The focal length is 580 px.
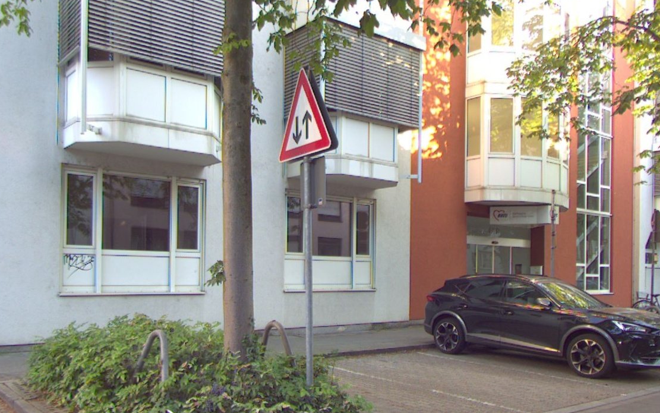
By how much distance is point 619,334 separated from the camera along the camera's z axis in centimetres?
907

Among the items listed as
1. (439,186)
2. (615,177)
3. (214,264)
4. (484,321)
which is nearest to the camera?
(214,264)

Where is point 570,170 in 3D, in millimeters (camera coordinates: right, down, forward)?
(8360, -1148, 21466)

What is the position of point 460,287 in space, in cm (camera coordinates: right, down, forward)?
(251, 153, 1149)

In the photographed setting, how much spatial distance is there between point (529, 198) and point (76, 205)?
1224 centimetres

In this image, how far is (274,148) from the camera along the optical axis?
5.45 m

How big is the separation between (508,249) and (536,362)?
11.0m

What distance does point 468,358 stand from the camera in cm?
1033

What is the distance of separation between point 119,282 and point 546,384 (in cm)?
710

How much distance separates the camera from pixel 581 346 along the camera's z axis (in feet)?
31.0

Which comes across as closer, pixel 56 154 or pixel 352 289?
pixel 56 154

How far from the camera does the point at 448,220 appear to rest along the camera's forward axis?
1680cm

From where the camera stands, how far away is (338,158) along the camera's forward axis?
39.9 ft

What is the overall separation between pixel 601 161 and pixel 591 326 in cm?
1589

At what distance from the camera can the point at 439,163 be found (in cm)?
1667

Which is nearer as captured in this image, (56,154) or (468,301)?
(56,154)

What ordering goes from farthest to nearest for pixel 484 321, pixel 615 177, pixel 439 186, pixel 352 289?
pixel 615 177, pixel 439 186, pixel 352 289, pixel 484 321

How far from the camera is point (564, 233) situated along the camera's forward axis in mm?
21003

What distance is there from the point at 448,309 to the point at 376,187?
4074mm

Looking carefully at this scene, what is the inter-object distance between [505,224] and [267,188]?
1145cm

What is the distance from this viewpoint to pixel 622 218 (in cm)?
2396

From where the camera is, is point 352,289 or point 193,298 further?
point 352,289

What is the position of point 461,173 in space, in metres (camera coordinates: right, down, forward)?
(3.71, -0.89, 17.26)
